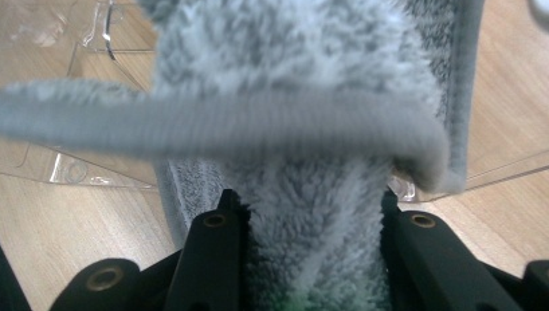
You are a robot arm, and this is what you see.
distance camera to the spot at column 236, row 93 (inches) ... 2.7
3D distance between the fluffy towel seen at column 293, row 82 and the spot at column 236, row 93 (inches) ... 0.5
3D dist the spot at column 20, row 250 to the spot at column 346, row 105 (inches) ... 8.9
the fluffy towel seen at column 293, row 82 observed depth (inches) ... 2.6
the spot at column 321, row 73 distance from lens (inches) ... 2.6
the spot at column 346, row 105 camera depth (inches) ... 2.6
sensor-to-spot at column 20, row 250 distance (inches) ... 7.2
